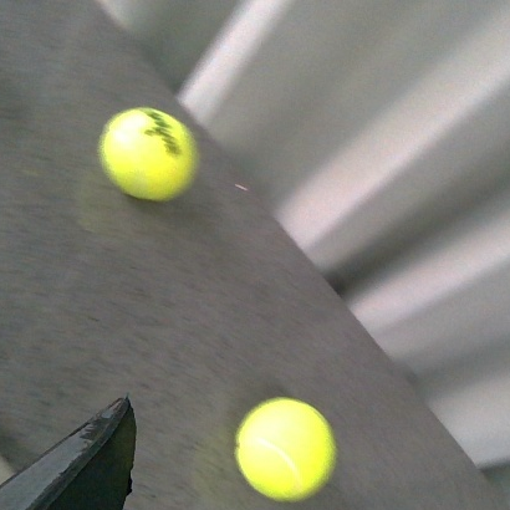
Operator: How far is the ball seen at (147, 148) from where the picture was taken, in inches? Roughly is fine.
Robot: approx. 14 inches
Operator: Sideways, where's the ball seen at (147, 148) compared to the fingertips, in inches? Roughly is fine.
Robot: left 5 inches
